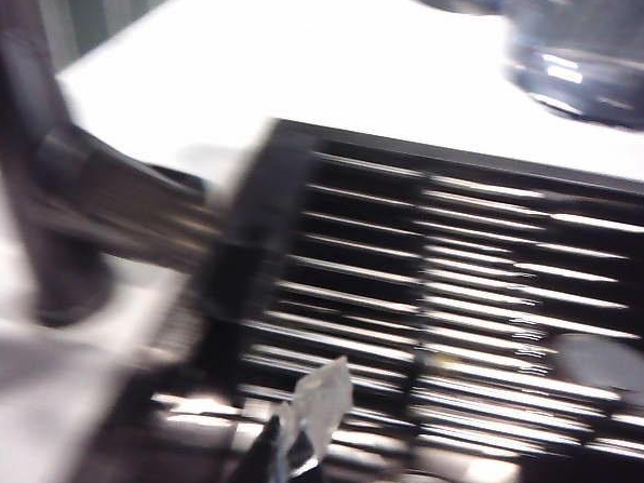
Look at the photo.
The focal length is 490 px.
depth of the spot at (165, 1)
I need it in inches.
18.5
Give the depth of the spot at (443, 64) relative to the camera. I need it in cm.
59.9
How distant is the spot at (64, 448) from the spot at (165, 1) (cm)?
41.1
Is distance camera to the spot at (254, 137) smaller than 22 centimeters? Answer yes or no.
No
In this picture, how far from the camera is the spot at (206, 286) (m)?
0.280
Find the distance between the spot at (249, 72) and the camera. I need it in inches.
20.5
